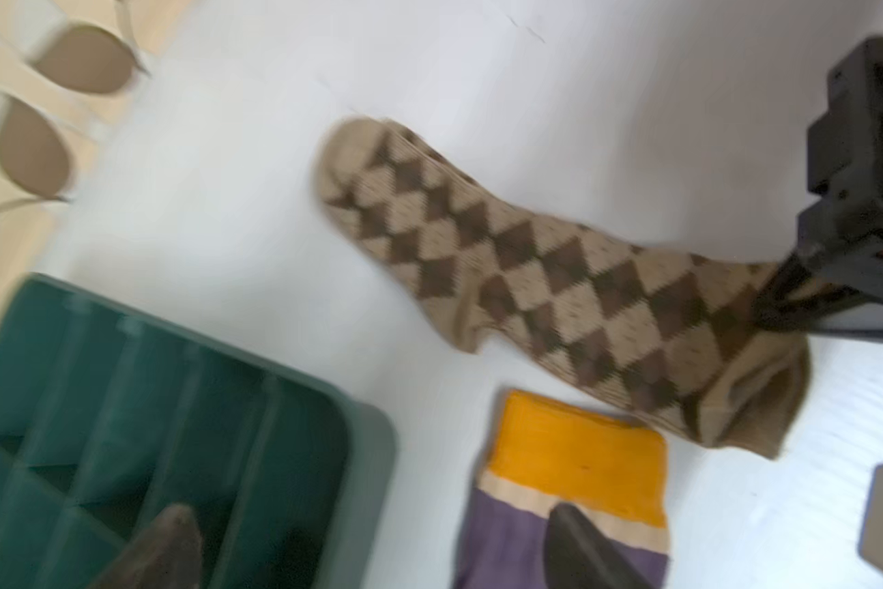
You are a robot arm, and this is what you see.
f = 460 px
Prompt: Seen from the wrist camera, if the gripper carried a box over to the tan-and-brown argyle sock at (x=630, y=318), which way would the gripper move, right or left?
Response: right

Prompt: Measuring sideways from the tan-and-brown argyle sock at (x=630, y=318), which edge of the frame, right or left, could a ruler reach in the shortest distance?
Response: right

